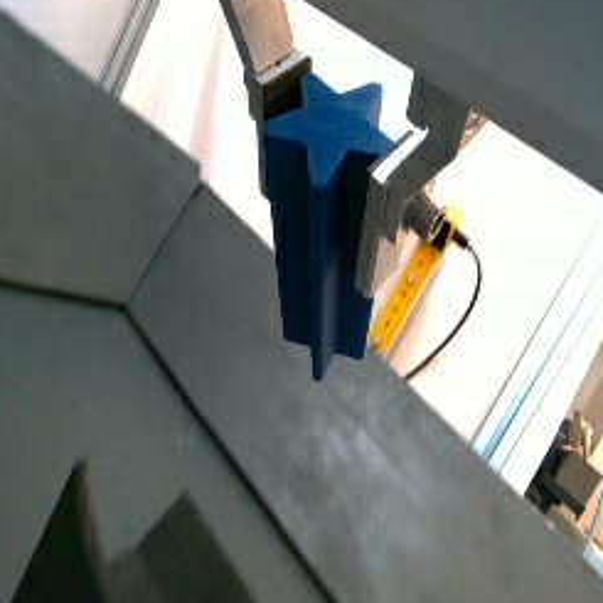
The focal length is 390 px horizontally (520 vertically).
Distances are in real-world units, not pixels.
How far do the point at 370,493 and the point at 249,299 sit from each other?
236 mm

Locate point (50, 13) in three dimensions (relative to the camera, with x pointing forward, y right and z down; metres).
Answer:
(0.771, -0.509, -0.438)

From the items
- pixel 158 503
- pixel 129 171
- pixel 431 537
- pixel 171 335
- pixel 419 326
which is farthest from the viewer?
pixel 419 326

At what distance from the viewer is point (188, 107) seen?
80.7 cm

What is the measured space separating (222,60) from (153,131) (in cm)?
31.4

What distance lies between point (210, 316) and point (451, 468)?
31.2cm

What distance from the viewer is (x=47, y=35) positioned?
30.70 inches

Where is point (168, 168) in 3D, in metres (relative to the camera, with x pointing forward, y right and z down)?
(0.570, -0.198, -0.148)

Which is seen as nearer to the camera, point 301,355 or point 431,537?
point 431,537

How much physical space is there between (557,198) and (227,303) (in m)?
0.467

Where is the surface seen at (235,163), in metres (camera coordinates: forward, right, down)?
(0.732, -0.127, -0.197)

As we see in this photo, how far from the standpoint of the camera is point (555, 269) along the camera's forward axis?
51.9cm

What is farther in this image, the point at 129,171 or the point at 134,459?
the point at 129,171

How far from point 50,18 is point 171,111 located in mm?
267

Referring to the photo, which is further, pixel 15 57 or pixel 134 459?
pixel 15 57

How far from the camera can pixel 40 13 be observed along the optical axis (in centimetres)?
75.9

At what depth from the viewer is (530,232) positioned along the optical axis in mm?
540

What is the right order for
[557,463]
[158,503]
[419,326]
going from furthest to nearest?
[557,463], [419,326], [158,503]

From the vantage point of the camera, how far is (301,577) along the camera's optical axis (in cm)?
34.9

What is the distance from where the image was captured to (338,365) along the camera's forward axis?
1.546 ft

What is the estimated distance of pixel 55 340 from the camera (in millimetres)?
360

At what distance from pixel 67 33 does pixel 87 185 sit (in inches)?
21.24

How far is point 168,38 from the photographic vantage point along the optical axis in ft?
2.826
